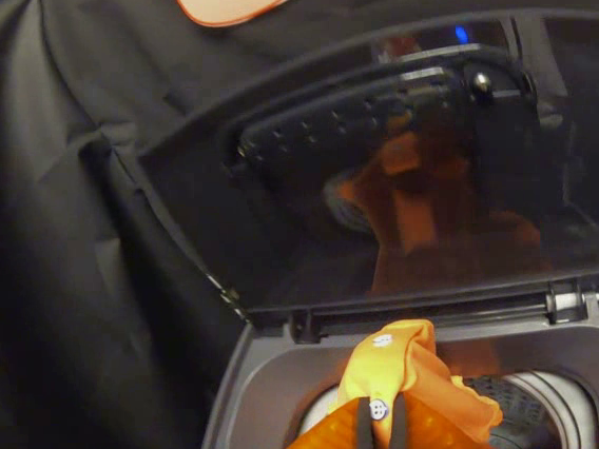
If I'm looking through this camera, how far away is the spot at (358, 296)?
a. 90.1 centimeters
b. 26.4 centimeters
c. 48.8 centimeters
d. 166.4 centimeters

b

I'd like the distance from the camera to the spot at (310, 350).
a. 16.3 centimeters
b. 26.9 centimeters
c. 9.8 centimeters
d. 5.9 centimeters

b

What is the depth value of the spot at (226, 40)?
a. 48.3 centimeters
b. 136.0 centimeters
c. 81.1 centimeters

a

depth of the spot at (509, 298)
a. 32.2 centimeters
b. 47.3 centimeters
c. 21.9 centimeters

c

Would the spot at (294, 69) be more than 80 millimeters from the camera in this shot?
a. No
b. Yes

b

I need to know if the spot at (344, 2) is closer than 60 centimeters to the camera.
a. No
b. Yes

b

